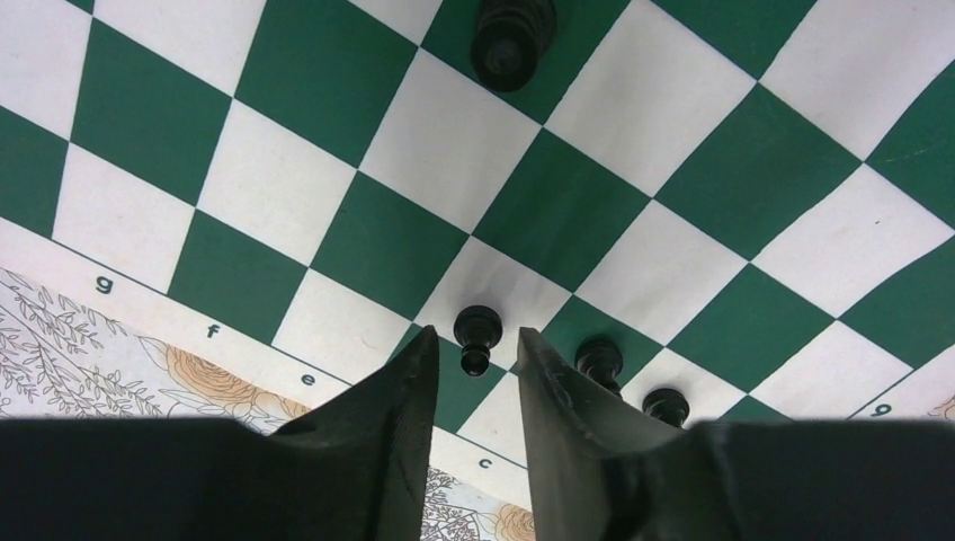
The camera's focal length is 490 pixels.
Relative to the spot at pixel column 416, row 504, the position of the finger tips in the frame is higher.
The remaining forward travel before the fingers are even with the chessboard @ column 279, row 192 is 2.7 cm.
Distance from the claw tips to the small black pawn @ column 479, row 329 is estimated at 0.3 cm.
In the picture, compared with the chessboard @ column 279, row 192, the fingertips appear lower.
